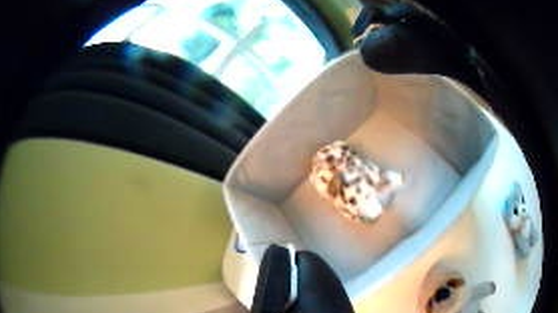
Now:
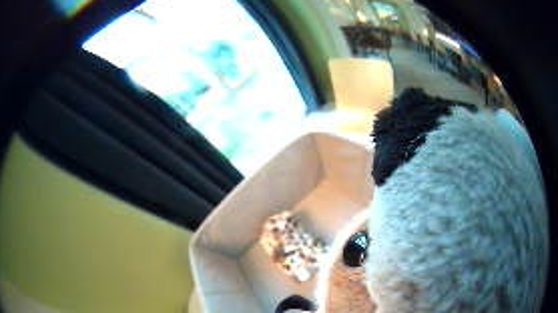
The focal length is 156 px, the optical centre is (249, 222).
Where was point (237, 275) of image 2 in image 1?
[283, 223]
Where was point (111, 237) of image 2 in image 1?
[128, 195]
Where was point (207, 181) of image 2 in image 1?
[233, 129]
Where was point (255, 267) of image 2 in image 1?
[305, 213]
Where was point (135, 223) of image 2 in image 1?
[154, 175]
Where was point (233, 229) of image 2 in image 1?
[276, 165]
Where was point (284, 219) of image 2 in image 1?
[338, 148]
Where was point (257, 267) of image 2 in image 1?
[307, 212]
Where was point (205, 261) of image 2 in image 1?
[244, 205]
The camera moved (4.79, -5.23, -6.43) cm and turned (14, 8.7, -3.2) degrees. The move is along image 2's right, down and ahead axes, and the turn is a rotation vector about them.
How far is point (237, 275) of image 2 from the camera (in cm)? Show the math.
Same point in image 1: (283, 223)
Lens distortion: small
With the camera's turn undone = (283, 223) rotated by (-14, -8.7, 3.2) degrees = (258, 263)
Disparity in x = 258 - 237 = 21 px
Pixels from centre = 258 - 249 = 9 px
Depth = (focal length · move right - pixels from centre · move ahead) / disparity = (156 · 4.79 - 9 · (-6.43)) / 21 = (747.24 - (-57.87)) / 21 = 805.11 / 21 = 38.3 cm
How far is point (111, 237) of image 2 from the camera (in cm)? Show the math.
Same point in image 1: (128, 195)
Lens distortion: too large to triangulate
Estimated depth ≈ 32.7 cm
